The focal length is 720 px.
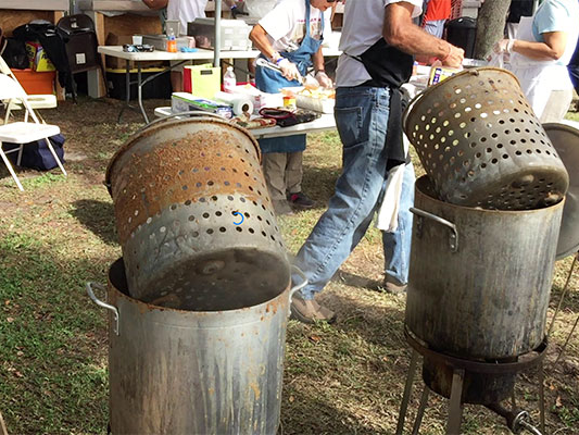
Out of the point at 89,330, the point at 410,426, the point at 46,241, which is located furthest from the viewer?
the point at 46,241

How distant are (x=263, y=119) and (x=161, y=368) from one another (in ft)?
11.2

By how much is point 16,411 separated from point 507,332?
2.14 metres

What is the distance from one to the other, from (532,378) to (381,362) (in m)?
0.78

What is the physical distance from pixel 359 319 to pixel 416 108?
1.97 m

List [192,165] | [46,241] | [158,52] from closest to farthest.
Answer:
[192,165] < [46,241] < [158,52]

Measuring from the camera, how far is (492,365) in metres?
2.50

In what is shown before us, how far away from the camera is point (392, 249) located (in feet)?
14.9

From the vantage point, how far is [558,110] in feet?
18.2

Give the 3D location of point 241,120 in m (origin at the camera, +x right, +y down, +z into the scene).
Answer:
(-0.33, -0.68, 5.04)

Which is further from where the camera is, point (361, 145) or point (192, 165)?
point (361, 145)

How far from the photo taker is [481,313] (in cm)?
249

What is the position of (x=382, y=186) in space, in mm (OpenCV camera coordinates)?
(522, -173, 4033)

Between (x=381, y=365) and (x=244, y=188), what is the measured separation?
6.90 feet

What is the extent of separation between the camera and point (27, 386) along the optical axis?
342 centimetres

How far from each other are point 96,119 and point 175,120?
7.53 metres

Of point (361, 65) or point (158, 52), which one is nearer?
point (361, 65)

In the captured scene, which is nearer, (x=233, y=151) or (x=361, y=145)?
(x=233, y=151)

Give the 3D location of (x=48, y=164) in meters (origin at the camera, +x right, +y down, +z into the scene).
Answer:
(-2.26, -0.49, 6.81)

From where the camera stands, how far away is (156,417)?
6.48 ft

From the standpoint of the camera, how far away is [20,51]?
385 inches

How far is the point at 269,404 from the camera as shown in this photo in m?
2.07

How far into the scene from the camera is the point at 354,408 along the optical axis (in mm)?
3403
